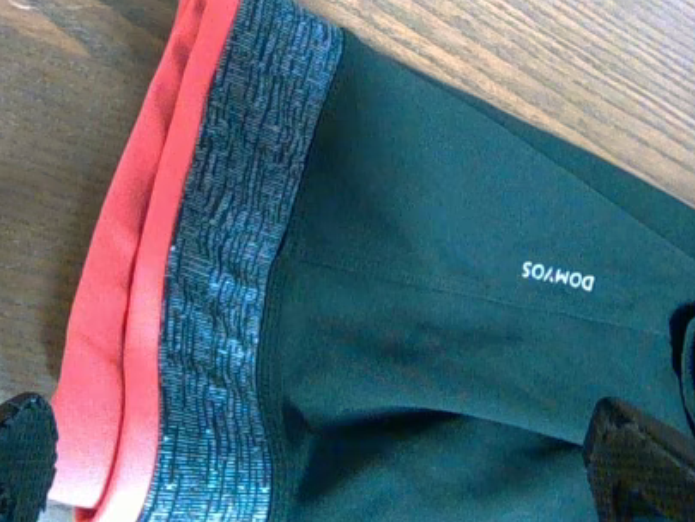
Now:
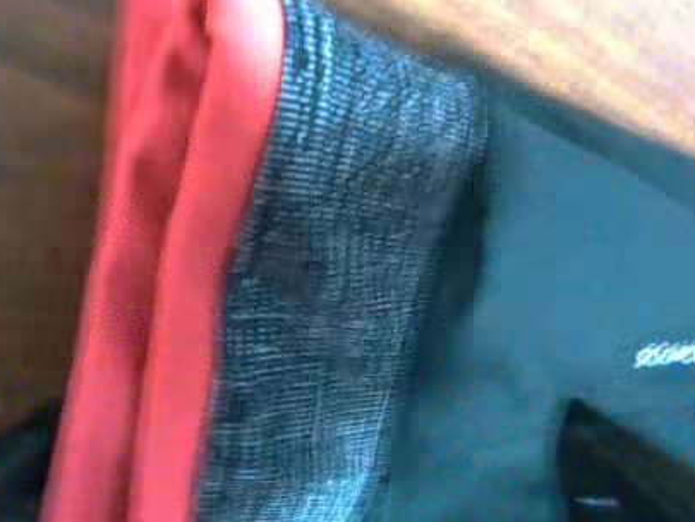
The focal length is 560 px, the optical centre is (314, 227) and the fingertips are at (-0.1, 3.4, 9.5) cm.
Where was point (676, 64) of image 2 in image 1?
[555, 81]
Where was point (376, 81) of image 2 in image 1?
[286, 9]
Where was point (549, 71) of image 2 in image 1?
[446, 69]
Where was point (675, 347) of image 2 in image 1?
[559, 270]
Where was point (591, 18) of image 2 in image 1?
[478, 43]
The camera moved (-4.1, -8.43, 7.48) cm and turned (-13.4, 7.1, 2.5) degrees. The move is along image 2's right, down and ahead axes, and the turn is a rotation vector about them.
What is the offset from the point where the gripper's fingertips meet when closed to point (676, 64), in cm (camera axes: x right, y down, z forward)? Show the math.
In image 1: (555, 81)
Lens distortion: small
Without the rotation = (555, 81) rotated by (13.4, -7.1, -2.5) degrees = (485, -70)
Shift in x = 485 − 676 = -191 px
Pixels from centre = 485 − 314 = 171 px
Depth = (focal length × move right − pixels from centre × move ahead) ÷ shift = (560 × (-4.1) − 171 × 7.48) ÷ (-191) = (-2296 − 1279.08) ÷ (-191) = -3575.08 ÷ (-191) = 18.7 cm
Right of the camera ≈ 12.3 cm
Down from the camera ≈ -5.5 cm
From the fingertips = (right, down, depth) − fingertips = (12.3, -5.5, 18.7) − (-0.1, 3.4, 9.5) = (12.4, -8.9, 9.2) cm
Is that point where the fingertips would close? no
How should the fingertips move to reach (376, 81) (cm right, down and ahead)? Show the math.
In image 1: (286, 9)
Lens distortion: small
Without the rotation = (286, 9) rotated by (13.4, -7.1, -2.5) degrees = (193, -162)
Shift in y = -162 − 81 = -243 px
Pixels from centre = -162 − 227 = -389 px
Depth = (focal length × move down − pixels from centre × move ahead) ÷ shift = (560 × (-8.43) − (-389) × 7.48) ÷ (-243) = (-4720.8 − (-2909.72)) ÷ (-243) = -1811.08 ÷ (-243) = 7.5 cm
Right of the camera = (x − centre x) × depth ÷ focal length = (376 − 314) × 7.5 ÷ 560 = 0.8 cm
Down from the camera = (y − centre y) × depth ÷ focal length = (81 − 227) × 7.5 ÷ 560 = -2.0 cm
From the fingertips = (right, down, depth) − fingertips = (0.8, -2.0, 7.5) − (-0.1, 3.4, 9.5) = (0.9, -5.4, -2.0) cm
Is that point where the fingertips would close? no
